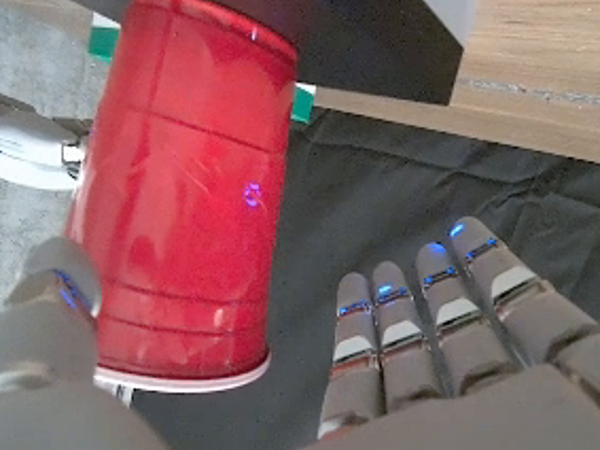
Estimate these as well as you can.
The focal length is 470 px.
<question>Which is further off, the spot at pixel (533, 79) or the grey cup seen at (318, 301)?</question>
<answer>not in the image</answer>
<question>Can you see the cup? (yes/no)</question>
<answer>yes</answer>
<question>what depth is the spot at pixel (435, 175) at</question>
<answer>about 76.7 cm</answer>
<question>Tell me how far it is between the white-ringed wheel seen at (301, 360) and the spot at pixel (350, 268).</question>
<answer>can't see any white-ringed wheel</answer>
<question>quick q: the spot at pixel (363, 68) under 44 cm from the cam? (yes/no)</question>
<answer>yes</answer>
